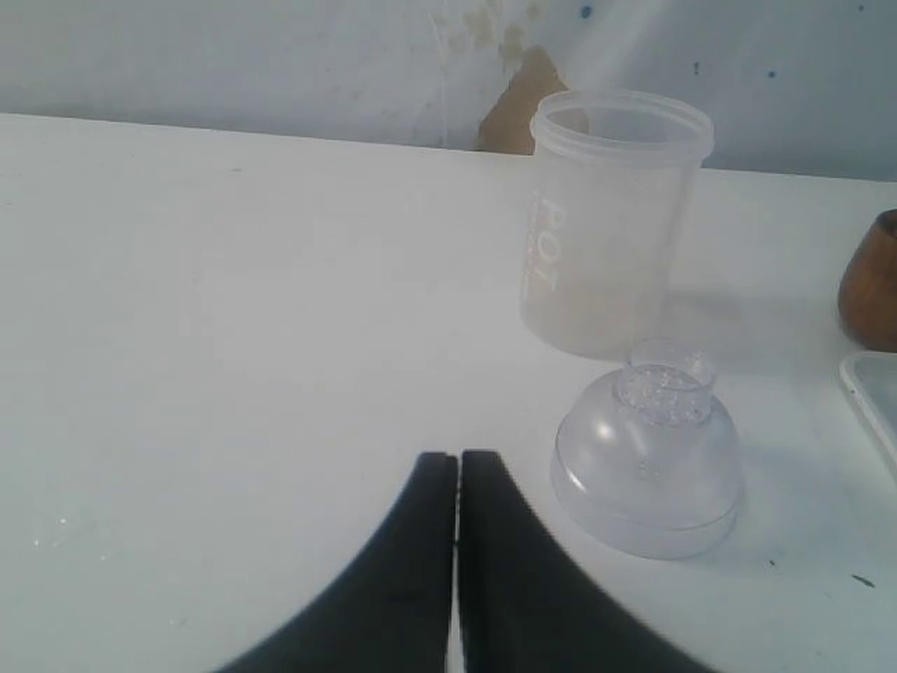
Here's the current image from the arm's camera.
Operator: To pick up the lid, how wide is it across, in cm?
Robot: 8.4 centimetres
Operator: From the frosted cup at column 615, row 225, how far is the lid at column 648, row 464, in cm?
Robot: 13.5 centimetres
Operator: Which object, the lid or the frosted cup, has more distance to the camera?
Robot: The frosted cup
